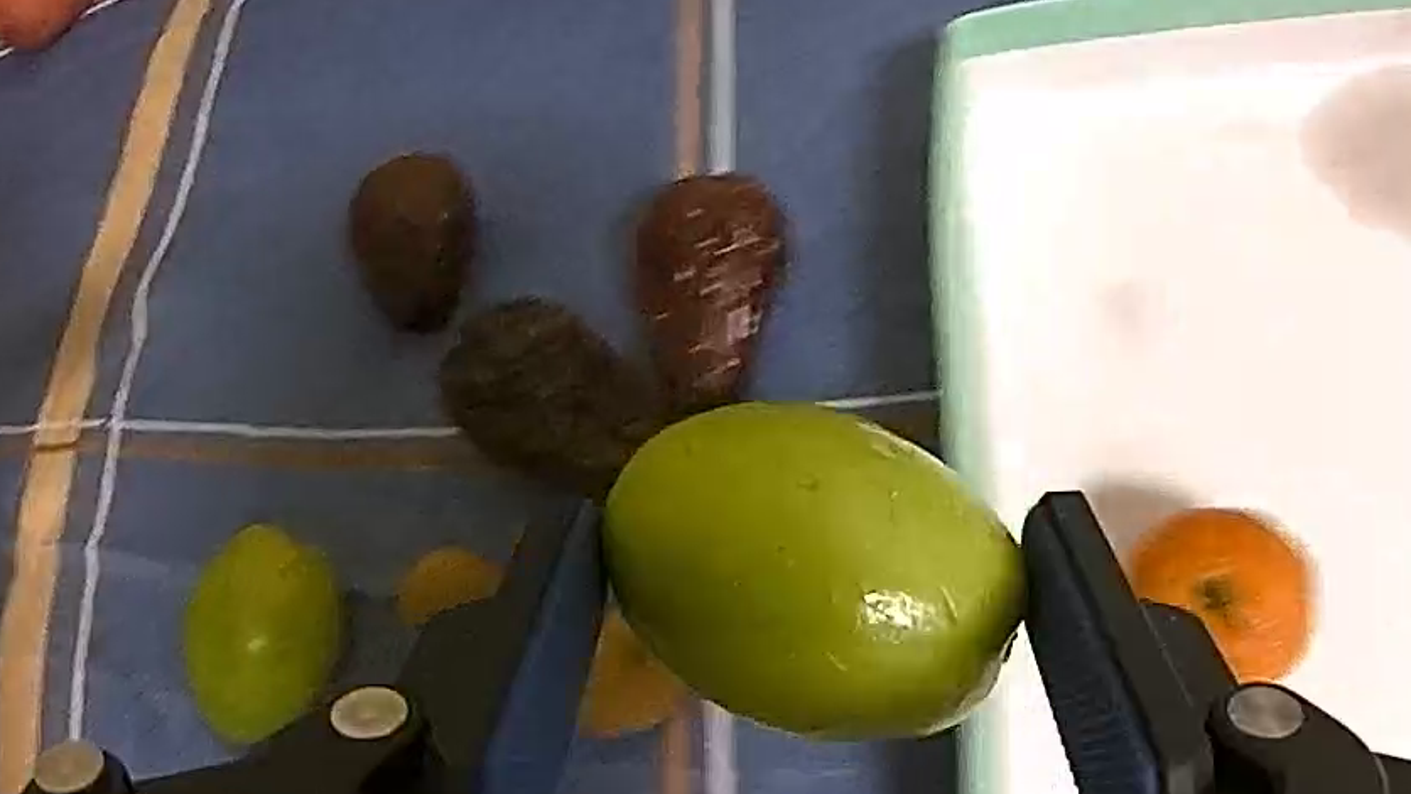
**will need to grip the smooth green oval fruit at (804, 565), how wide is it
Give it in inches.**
2

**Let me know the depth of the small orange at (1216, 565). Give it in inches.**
6

